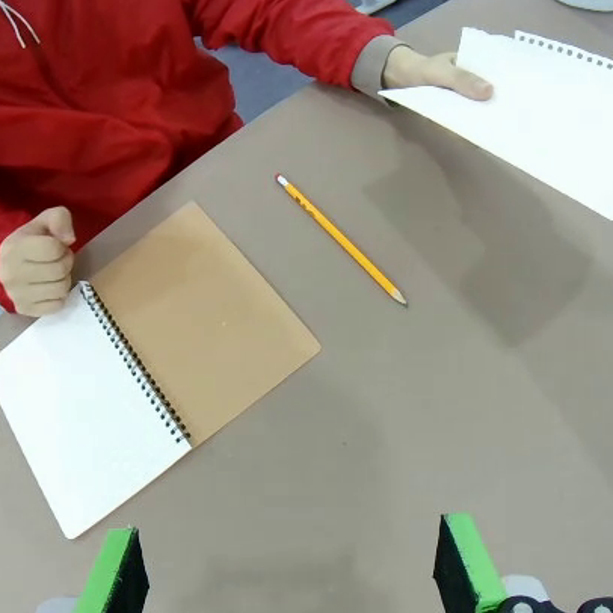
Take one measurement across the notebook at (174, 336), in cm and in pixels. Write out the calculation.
Actual size: about 28.2 cm
Opposite edges: (23, 454), (257, 273)
Size in pixels = sqrt((257 - 23)^2 + (454 - 273)^2) = 296 px
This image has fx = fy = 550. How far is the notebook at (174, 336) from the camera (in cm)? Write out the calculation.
Depth = focal length * actual size / size in pixels = 550 * 28.2 / 296 = 52.4 cm
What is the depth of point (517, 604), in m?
0.090
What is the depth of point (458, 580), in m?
0.112
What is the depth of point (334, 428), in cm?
43.1
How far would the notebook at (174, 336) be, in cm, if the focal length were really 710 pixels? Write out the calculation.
Depth = focal length * actual size / size in pixels = 710 * 28.2 / 296 = 67.6 cm
